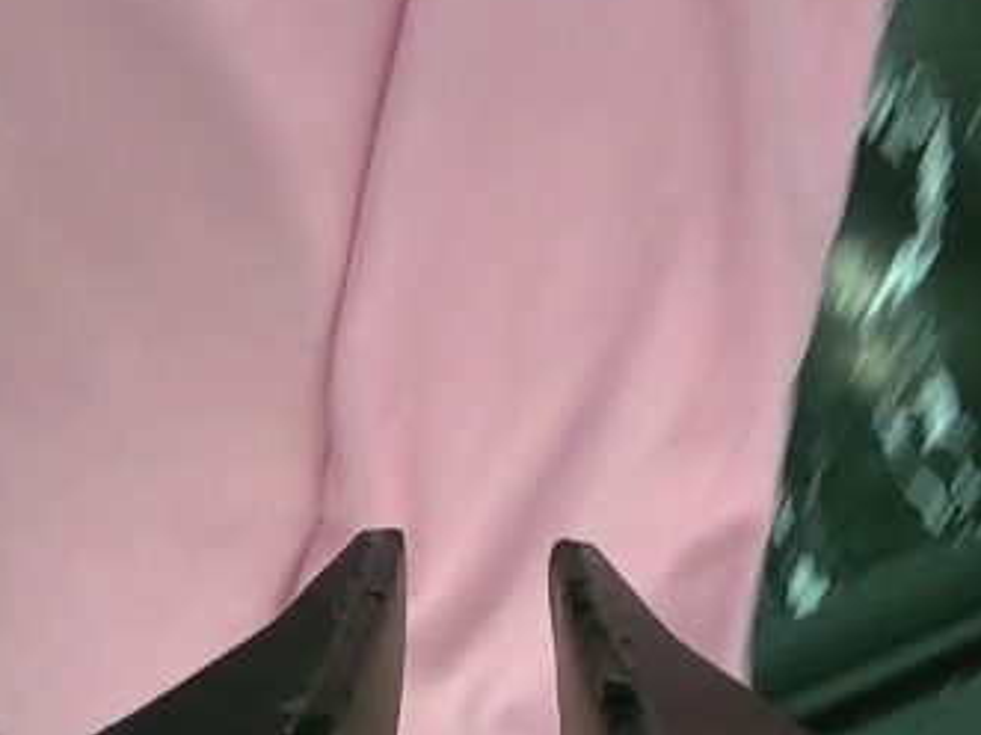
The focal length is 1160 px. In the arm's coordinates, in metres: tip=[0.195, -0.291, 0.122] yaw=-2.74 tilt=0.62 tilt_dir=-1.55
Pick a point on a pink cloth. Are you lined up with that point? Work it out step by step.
Pink cloth: pixel (371, 143)
Going straight down, the gripper lands at: (356, 361)
Offset right in the image: about 0.004 m
Offset up in the image: about 0.046 m
Image right, in the arm's axes = (cos(yaw), sin(yaw)) = (cos(-2.74), sin(-2.74)) = (-0.920, -0.391)
Image up, in the arm's axes = (-sin(yaw), cos(yaw)) = (0.391, -0.920)
Move = offset right * image right + offset up * image up = 0.004 * (-0.920, -0.391) + 0.046 * (0.391, -0.920) = (0.014, -0.044) m
New position = tip + move = (0.195, -0.291) + (0.014, -0.044) = (0.209, -0.335) m
Distance to move = sqrt(0.014^2 + (-0.044)^2) = 0.046 m
Lined up (within 0.02 m)? 0.046 >= 0.02, so no
